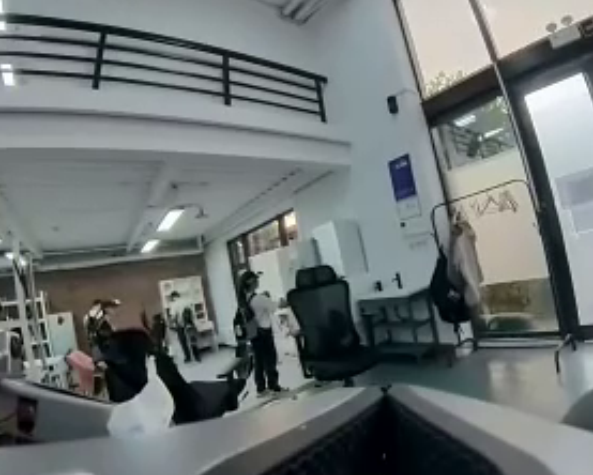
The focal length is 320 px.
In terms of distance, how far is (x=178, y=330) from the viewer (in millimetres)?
5091

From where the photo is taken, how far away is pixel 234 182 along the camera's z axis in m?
4.341

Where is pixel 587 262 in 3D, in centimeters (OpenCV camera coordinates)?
(223.4, 21.6, 185.2)

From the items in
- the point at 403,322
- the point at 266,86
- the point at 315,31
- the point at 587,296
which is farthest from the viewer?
the point at 315,31

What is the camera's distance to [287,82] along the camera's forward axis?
3.585 meters

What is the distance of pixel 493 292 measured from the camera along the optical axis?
2550mm

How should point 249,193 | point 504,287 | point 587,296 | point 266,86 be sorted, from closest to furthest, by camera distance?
point 587,296
point 504,287
point 266,86
point 249,193

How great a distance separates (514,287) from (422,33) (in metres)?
2.849

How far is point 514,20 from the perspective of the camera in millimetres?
2086

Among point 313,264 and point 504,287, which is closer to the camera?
point 504,287

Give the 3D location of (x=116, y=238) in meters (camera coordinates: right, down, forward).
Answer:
(-3.113, 0.029, 5.555)

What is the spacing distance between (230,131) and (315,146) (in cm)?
96.8

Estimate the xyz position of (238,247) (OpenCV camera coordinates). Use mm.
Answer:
(-948, 158, 5433)

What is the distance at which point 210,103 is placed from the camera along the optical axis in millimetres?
2806

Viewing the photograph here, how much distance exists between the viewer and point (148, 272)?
5.528 meters

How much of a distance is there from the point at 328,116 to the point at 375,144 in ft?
2.977

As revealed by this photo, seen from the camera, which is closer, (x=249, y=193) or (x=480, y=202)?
(x=480, y=202)

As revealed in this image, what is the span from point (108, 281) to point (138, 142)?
12.117 feet

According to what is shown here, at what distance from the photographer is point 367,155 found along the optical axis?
11.301 ft

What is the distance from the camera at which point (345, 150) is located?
3682mm

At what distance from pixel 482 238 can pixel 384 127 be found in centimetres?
155.3

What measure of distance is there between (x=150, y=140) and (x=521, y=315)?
3451 millimetres

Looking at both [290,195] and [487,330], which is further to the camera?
[290,195]
